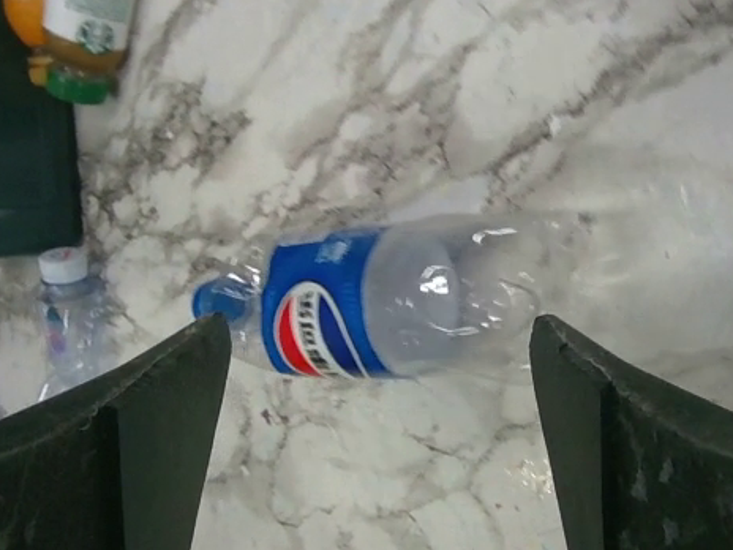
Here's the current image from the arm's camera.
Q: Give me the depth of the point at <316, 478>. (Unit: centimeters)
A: 34.0 centimeters.
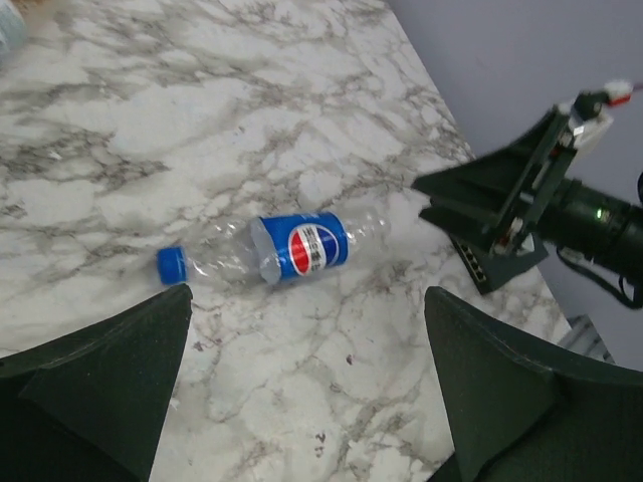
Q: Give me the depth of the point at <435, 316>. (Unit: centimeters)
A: 13.5 centimeters.
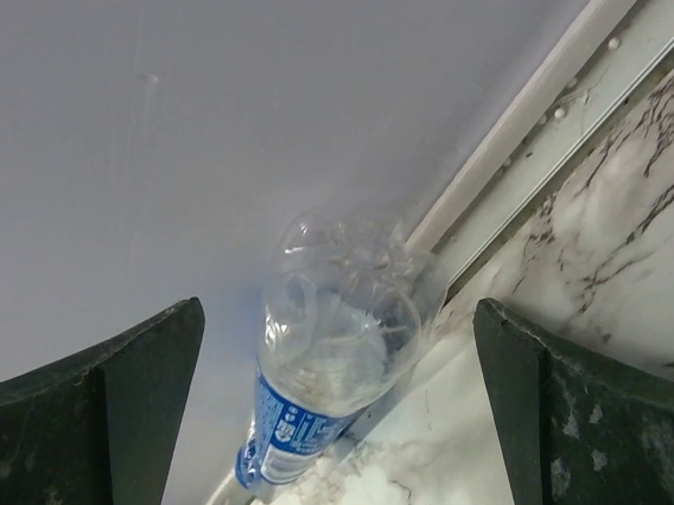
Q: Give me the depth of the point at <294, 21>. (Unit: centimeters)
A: 12.2 centimeters.
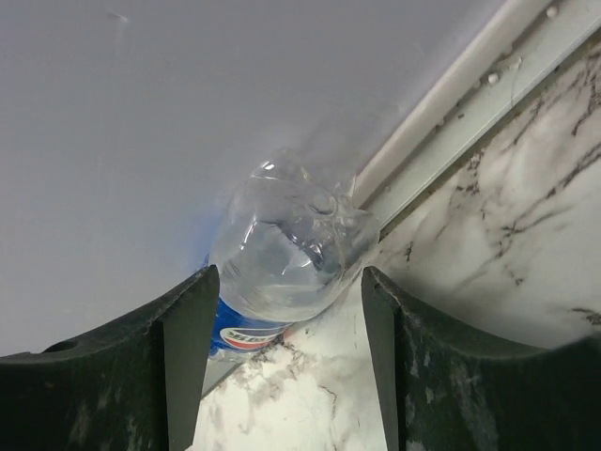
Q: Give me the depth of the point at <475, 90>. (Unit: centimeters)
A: 13.8 centimeters.
